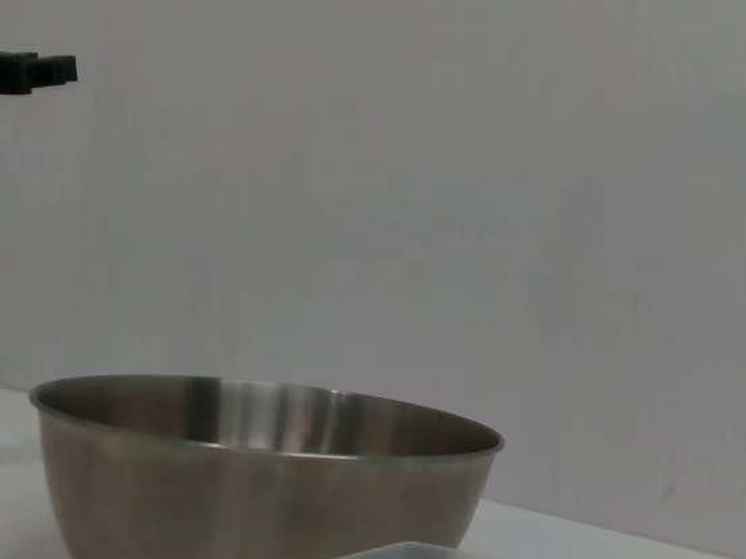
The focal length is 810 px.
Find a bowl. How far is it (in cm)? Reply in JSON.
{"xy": [256, 507], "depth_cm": 31.4}
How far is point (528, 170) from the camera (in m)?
0.630
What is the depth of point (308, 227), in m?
0.708
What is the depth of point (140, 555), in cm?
32.5
